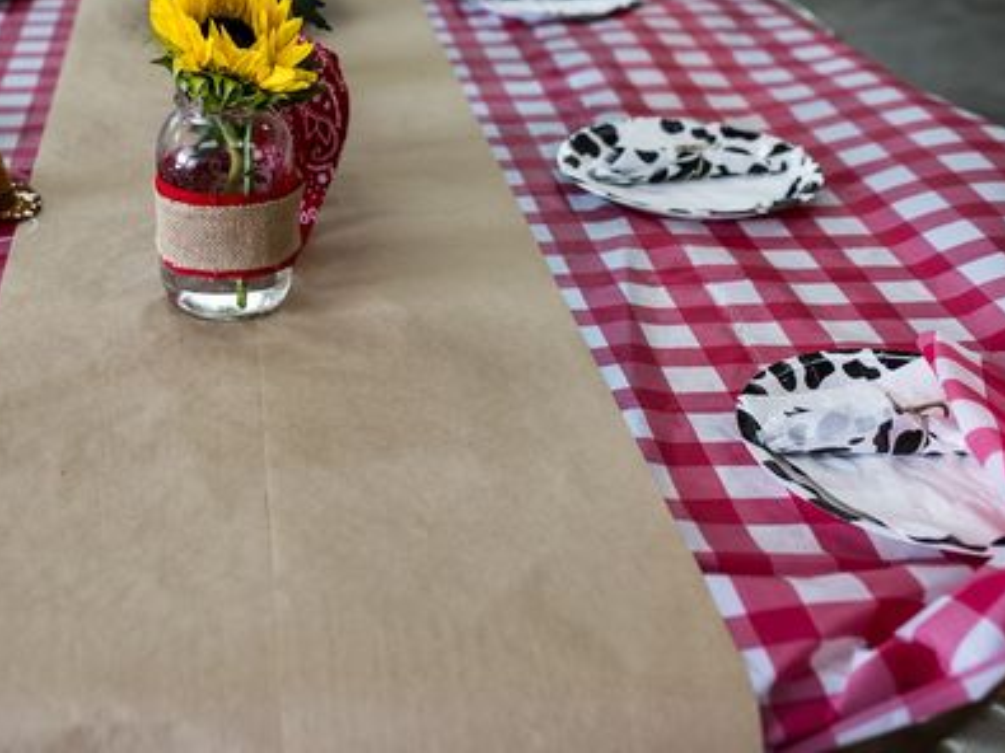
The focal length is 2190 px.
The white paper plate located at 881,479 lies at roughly 142cm from the camera.
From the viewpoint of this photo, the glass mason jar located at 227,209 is 152cm away.
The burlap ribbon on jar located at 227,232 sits 154cm from the camera.
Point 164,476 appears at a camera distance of 142cm.
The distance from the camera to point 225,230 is 154cm.
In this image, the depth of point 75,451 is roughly 144cm.
